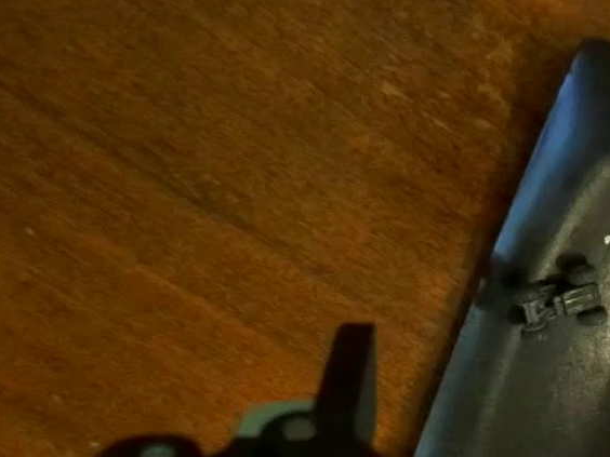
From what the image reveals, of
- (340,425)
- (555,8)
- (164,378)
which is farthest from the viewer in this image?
(164,378)

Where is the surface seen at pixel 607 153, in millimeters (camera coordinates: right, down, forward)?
(125, -32, 317)

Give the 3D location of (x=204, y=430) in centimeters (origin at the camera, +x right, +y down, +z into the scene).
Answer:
(-4.6, 9.5, 38.0)

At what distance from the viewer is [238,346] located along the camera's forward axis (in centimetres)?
37.0

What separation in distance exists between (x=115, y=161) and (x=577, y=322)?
0.700 ft

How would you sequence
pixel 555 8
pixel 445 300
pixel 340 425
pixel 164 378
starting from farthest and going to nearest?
pixel 164 378 → pixel 445 300 → pixel 555 8 → pixel 340 425

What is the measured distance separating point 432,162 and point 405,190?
17 millimetres

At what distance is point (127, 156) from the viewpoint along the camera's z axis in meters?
0.363

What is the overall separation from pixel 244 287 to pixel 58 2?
0.464 ft

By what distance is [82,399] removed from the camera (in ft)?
1.267

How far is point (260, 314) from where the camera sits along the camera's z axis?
1.201ft

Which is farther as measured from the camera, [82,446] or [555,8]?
[82,446]

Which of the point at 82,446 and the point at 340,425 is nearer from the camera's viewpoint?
the point at 340,425

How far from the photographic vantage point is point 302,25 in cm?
34.2

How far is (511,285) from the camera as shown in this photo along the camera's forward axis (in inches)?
13.10

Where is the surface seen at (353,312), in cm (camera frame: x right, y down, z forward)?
(2.2, 3.8, 35.9)

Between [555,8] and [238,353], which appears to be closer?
[555,8]

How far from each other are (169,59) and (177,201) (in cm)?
6.0

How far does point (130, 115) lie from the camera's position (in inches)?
14.18

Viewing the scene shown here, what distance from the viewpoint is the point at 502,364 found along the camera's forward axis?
1.120 feet

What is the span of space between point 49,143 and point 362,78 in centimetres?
13.9

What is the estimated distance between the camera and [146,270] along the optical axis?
1.216 ft

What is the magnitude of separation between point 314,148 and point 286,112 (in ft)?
0.063
